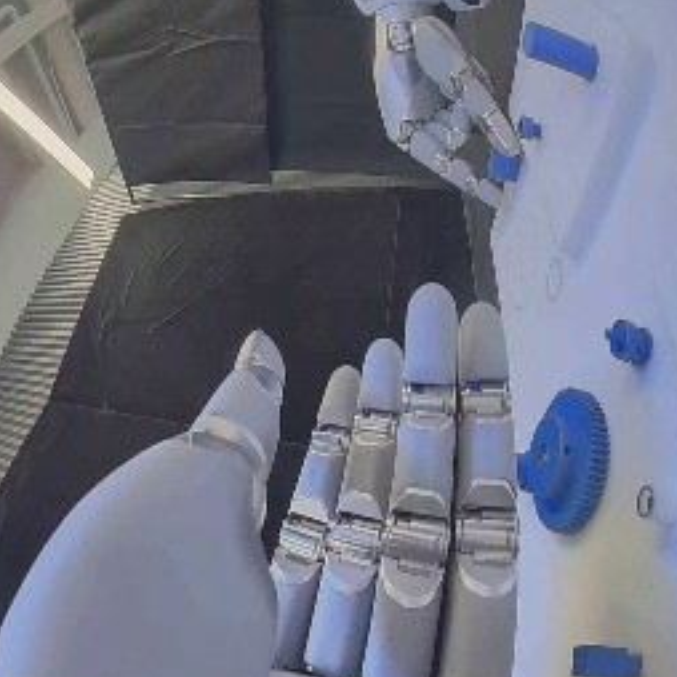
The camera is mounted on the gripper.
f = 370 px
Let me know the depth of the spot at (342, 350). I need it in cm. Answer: Measured from the camera, the spot at (342, 350) is 90 cm away.
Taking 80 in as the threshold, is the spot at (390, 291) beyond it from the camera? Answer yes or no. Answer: No
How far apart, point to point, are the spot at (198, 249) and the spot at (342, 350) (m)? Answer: The segment joining the spot at (198, 249) and the spot at (342, 350) has a length of 0.58 m.
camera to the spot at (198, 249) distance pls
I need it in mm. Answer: The spot at (198, 249) appears at a camera distance of 1134 mm.
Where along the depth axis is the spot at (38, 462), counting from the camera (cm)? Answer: From where the picture was taken, the spot at (38, 462) is about 74 cm away.
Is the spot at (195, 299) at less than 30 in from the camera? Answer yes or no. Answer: No
